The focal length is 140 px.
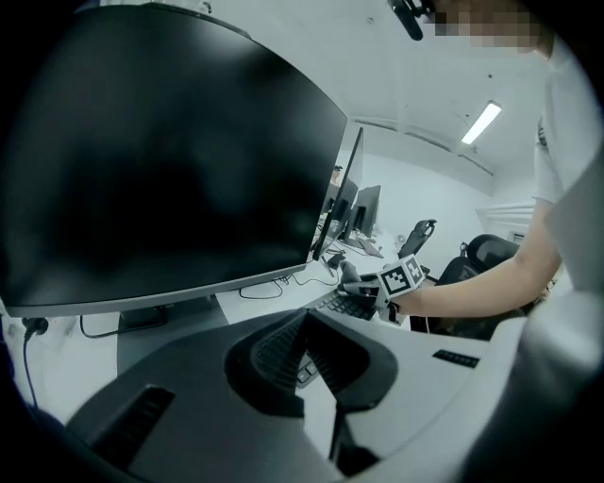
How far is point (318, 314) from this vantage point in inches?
3.71

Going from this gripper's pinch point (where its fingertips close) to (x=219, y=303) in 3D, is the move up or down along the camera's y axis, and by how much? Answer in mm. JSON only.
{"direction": "down", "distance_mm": 89}

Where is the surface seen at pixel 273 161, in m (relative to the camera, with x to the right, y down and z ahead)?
(-0.038, -0.098, 0.161)

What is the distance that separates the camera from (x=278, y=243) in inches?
8.98

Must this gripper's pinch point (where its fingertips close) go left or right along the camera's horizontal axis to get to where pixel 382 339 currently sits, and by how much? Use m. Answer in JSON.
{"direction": "right", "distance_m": 0.033}

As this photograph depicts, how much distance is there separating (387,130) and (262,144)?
444.9cm

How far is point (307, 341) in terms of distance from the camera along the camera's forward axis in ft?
0.32

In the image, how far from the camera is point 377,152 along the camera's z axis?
120.03 inches

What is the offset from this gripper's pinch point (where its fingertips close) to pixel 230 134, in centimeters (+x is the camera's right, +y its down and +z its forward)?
(-8.2, -16.1, 0.4)

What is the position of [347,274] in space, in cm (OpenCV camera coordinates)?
(12.4, 9.5, 39.0)

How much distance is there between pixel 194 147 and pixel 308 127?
0.15 metres

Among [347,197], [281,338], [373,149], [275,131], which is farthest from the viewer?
[373,149]

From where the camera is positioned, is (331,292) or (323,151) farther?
(331,292)

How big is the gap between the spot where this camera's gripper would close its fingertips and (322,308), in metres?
0.25

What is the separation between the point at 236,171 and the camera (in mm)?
137

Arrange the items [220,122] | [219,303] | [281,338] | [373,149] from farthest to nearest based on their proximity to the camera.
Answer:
[373,149]
[219,303]
[220,122]
[281,338]

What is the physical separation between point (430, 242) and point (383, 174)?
198.8cm

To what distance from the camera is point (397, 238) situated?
162.6 centimetres

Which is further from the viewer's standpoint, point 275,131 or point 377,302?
point 377,302

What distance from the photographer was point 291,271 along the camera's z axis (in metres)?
0.28

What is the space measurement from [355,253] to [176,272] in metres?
0.89

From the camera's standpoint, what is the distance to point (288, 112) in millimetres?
141

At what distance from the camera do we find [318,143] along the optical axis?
0.640ft

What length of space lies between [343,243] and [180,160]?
3.311 feet

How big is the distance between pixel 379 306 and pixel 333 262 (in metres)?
0.31

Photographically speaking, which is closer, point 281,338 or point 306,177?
point 281,338

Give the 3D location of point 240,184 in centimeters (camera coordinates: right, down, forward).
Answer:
(-7.2, -6.4, 14.6)
